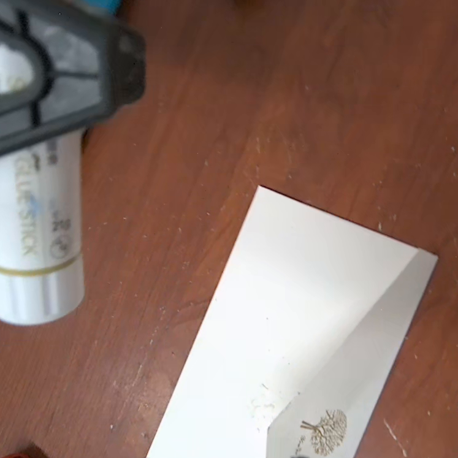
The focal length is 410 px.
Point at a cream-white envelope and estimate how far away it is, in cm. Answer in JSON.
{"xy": [269, 309], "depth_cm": 25.2}
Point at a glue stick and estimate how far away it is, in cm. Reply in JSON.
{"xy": [30, 232], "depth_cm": 9.7}
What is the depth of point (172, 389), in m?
0.268
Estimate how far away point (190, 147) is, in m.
0.288
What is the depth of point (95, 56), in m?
0.075
